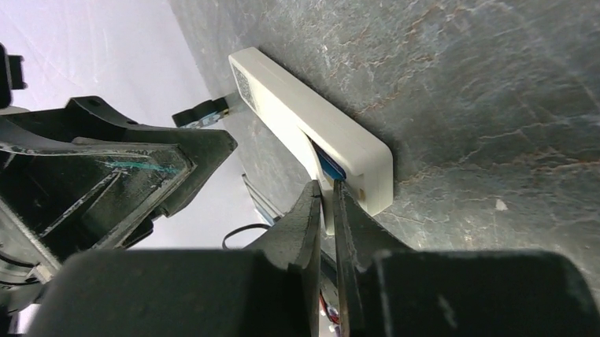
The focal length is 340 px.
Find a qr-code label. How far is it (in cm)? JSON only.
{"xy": [242, 81], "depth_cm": 22.2}
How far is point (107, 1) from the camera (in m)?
0.517
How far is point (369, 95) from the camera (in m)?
0.136
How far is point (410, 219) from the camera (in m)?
0.151
